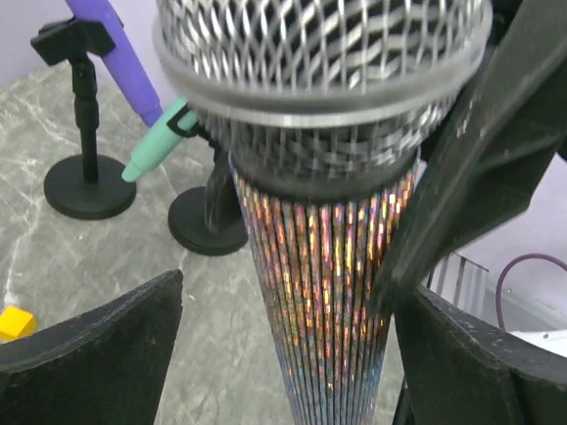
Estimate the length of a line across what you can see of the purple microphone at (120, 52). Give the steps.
Actual size ~ 3.1 cm
Edges: (103, 63), (131, 46)
Apparent size = sqrt((131 - 103)**2 + (63 - 46)**2) = 33 px
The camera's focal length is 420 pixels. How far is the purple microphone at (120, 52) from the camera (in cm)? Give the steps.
Distance = focal length * actual size / apparent size = 420 * 3.1 / 33 = 39.5 cm
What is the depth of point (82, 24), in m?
0.38
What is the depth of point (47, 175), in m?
0.53
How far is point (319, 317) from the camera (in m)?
0.10
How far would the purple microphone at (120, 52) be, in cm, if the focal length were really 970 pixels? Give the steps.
Distance = focal length * actual size / apparent size = 970 * 3.1 / 33 = 91.1 cm
